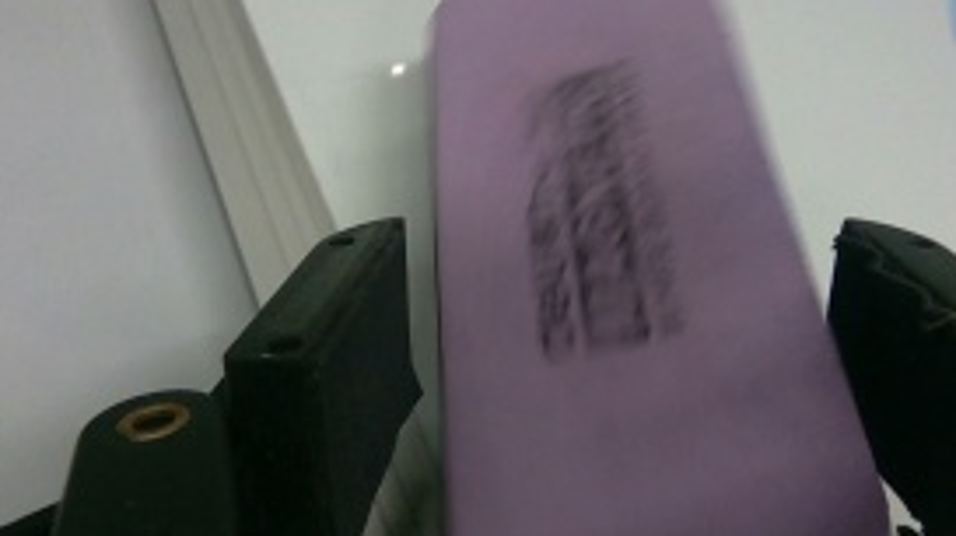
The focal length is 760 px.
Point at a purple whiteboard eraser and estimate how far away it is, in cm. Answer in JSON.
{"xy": [667, 502], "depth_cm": 8.0}
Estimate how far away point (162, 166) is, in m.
0.148
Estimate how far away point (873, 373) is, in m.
0.087
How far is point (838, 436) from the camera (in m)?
0.080
